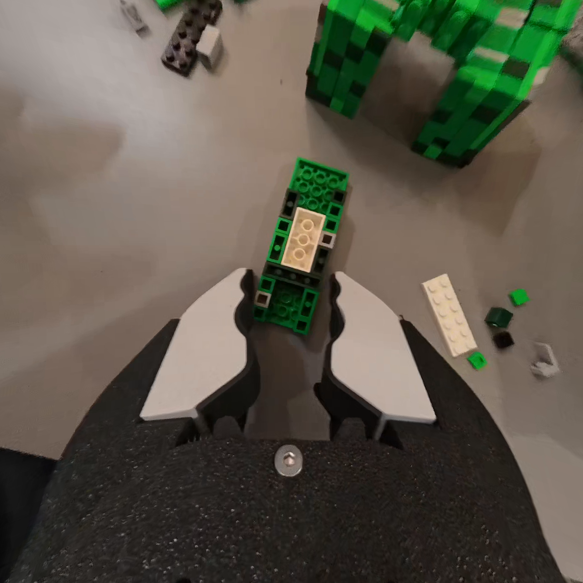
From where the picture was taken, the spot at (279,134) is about 15 centimetres away.
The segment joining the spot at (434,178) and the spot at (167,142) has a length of 16 centimetres.
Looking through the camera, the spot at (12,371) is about 14 centimetres away.
